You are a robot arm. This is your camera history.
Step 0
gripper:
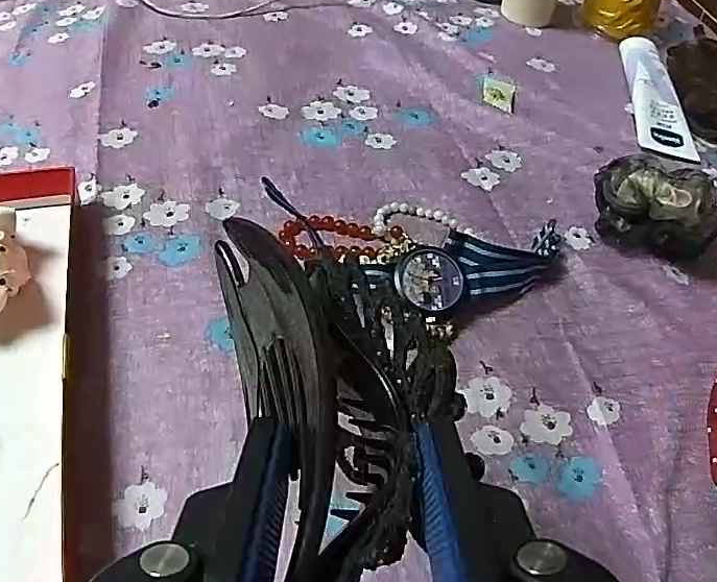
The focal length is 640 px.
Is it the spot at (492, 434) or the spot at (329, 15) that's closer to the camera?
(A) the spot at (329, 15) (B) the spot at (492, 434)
(B)

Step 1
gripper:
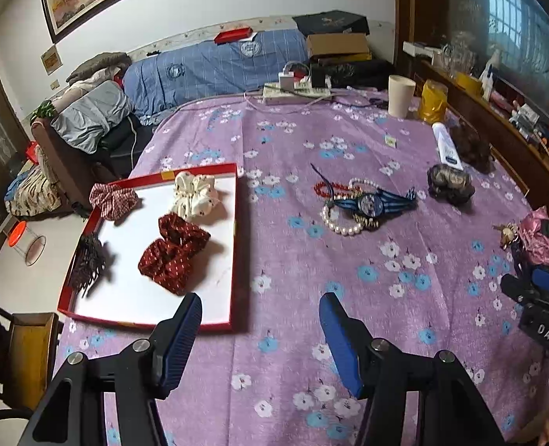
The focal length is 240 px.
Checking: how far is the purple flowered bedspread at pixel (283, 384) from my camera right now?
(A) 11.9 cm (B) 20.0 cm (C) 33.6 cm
(B)

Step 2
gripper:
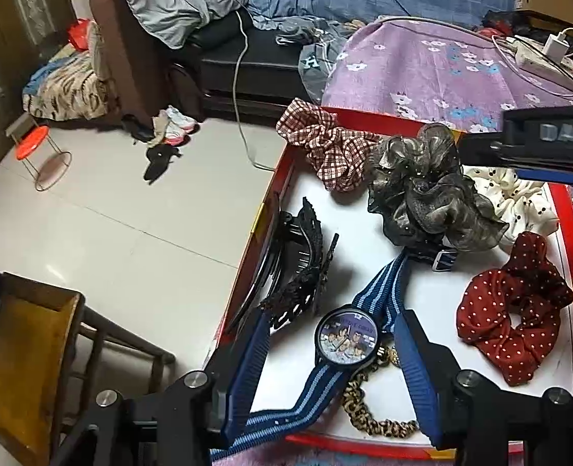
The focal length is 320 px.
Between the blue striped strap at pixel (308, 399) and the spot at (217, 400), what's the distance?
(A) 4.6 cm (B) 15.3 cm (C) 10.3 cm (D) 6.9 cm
(C)

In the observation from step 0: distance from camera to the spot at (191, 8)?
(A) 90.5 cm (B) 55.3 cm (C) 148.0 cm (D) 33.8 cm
(B)

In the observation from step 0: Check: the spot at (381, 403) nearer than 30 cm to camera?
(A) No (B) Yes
(B)

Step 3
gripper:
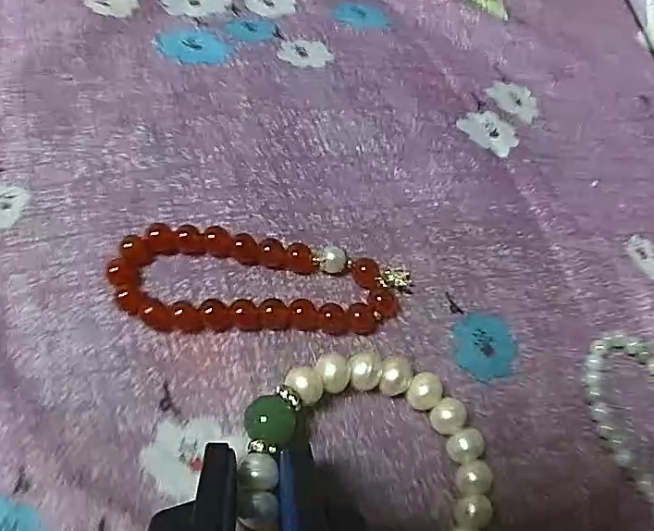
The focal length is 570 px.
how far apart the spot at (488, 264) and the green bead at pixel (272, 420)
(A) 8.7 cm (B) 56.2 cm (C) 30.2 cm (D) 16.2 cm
(A)

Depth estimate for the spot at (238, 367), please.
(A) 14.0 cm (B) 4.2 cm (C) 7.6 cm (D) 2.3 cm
(A)

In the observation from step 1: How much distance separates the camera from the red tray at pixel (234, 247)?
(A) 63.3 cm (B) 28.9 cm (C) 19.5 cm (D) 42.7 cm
(B)

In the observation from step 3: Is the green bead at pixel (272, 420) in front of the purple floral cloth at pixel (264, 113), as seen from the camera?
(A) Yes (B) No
(A)

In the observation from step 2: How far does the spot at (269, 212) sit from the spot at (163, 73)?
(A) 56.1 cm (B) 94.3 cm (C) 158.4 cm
(C)

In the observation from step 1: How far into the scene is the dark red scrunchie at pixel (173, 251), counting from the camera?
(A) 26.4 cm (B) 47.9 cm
(A)

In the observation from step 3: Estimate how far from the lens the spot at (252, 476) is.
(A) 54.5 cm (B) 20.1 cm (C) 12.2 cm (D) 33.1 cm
(C)

